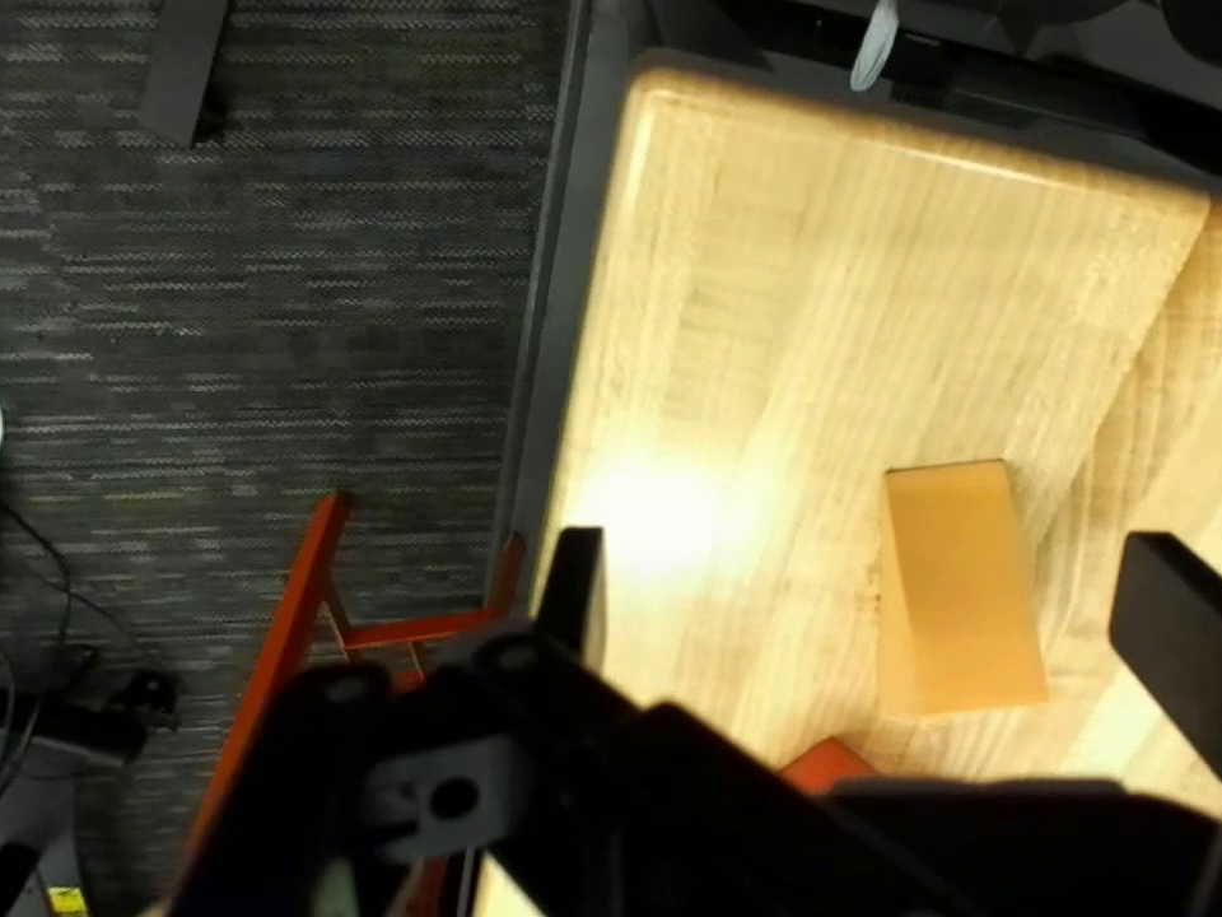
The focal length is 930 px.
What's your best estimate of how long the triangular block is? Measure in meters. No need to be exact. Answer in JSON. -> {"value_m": 0.07}
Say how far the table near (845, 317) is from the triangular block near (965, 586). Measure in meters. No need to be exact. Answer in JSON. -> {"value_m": 0.09}
